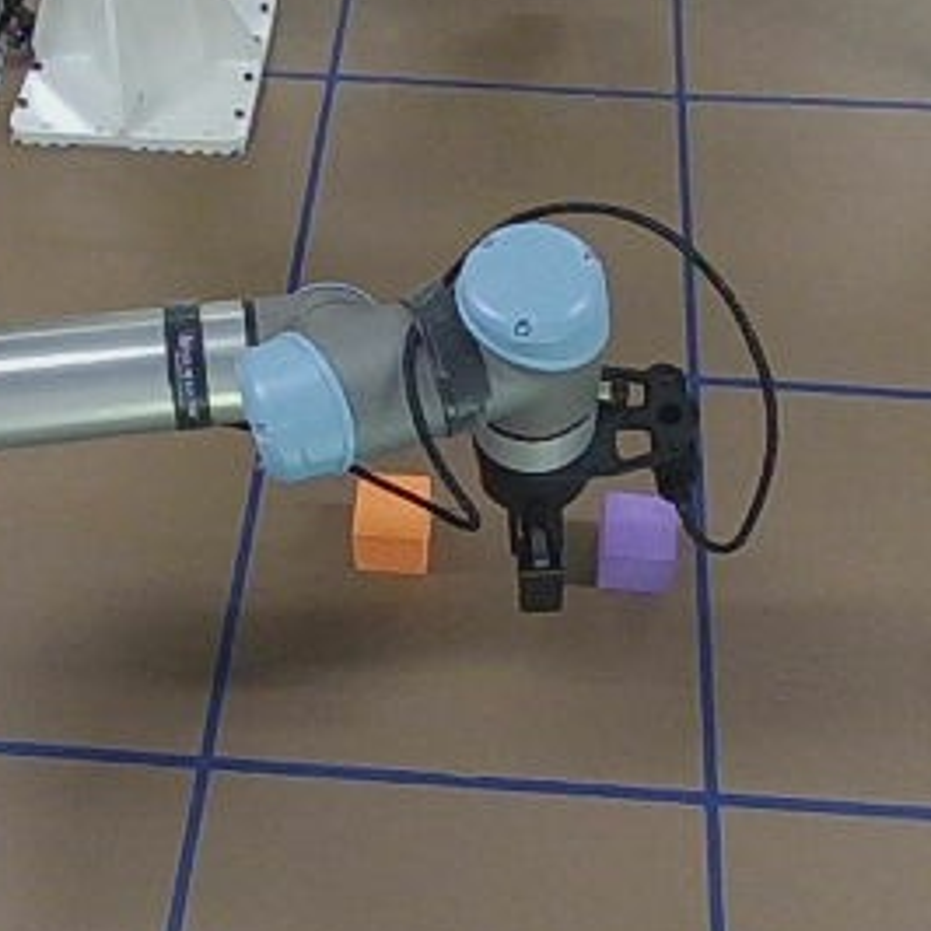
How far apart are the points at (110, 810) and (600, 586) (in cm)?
43.4
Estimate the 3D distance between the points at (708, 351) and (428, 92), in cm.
45.8
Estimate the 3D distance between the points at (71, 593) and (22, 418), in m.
0.402
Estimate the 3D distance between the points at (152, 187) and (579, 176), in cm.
45.7
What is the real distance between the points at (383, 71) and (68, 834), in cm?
89.5
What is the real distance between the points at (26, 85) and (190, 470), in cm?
55.7
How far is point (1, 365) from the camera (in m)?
0.738
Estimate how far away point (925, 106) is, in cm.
145.7
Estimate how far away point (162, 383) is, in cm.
75.0
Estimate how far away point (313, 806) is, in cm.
100.1
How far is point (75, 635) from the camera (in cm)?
108.4
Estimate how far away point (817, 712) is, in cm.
104.4
